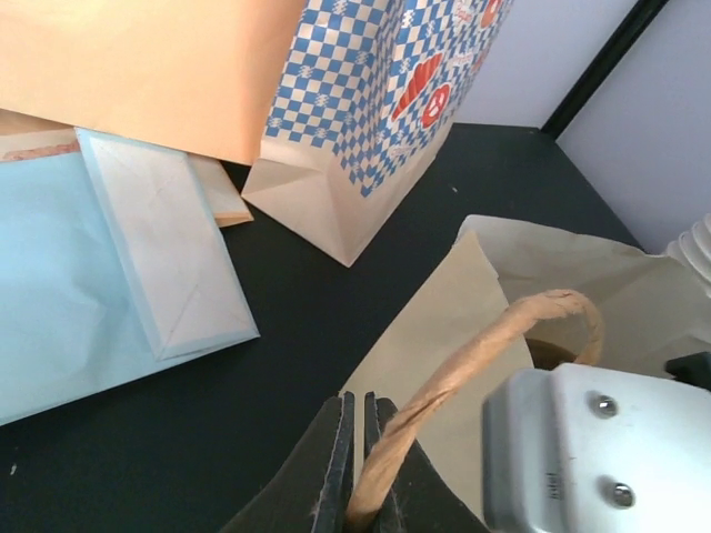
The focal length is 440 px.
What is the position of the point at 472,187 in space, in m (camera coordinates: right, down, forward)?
(0.174, -0.124, 0.658)

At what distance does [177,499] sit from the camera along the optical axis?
1.030 ft

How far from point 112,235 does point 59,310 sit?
69 millimetres

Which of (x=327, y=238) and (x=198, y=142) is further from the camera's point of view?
(x=327, y=238)

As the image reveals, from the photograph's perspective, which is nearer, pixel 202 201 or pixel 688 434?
pixel 688 434

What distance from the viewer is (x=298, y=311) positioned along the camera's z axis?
439mm

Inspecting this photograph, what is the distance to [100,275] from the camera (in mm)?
355

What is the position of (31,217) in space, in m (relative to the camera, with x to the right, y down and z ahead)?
(-0.262, -0.042, 0.347)

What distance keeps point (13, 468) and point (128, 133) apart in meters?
0.277

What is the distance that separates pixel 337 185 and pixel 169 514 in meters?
0.320

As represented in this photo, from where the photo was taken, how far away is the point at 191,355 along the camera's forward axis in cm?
35.9

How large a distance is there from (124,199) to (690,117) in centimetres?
79.8

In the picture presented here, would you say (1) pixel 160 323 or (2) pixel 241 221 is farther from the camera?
(2) pixel 241 221

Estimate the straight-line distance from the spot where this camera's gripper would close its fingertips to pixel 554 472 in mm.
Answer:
47

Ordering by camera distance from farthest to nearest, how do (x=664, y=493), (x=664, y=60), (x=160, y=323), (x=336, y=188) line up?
1. (x=664, y=60)
2. (x=336, y=188)
3. (x=160, y=323)
4. (x=664, y=493)

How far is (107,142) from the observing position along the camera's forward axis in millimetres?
373

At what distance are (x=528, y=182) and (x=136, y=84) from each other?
58.6 cm

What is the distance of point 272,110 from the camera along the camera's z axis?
40.6 centimetres

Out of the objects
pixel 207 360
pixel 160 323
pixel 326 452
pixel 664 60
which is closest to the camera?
pixel 326 452

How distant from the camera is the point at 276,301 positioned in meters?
0.436

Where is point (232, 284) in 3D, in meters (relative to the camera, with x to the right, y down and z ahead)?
(-0.116, 0.015, 0.407)

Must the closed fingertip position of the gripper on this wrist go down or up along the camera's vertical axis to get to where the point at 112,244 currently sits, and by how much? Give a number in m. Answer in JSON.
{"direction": "up", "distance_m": 0.054}

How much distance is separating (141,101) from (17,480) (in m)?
0.307

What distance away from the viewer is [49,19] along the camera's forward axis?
0.317 metres

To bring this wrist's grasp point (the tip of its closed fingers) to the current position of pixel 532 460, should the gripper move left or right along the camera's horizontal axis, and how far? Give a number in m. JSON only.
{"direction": "right", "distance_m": 0.041}

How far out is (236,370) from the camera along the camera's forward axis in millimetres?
383

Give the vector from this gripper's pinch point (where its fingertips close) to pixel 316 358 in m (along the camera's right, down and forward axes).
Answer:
(-0.040, 0.051, 0.318)
